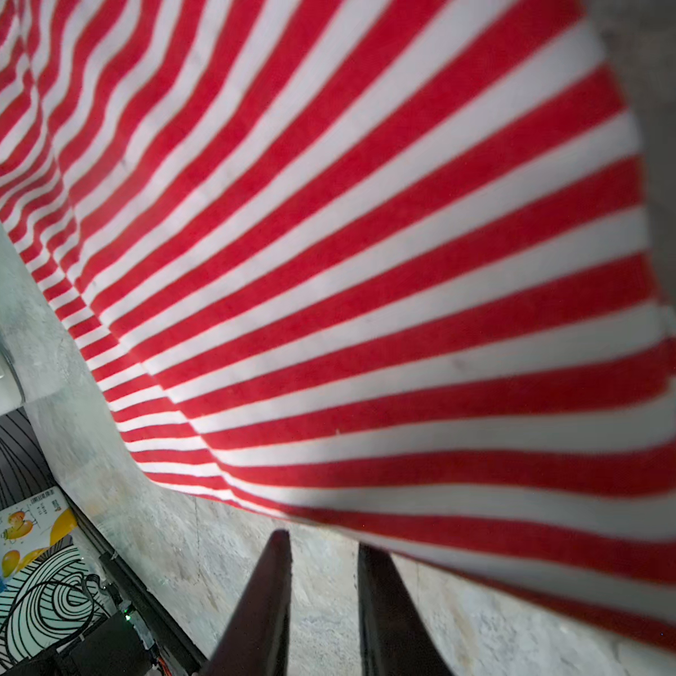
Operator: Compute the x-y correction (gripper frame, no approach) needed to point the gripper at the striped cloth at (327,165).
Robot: 0.2 cm right; 8.3 cm up
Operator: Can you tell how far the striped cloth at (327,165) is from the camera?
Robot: 6.1 cm
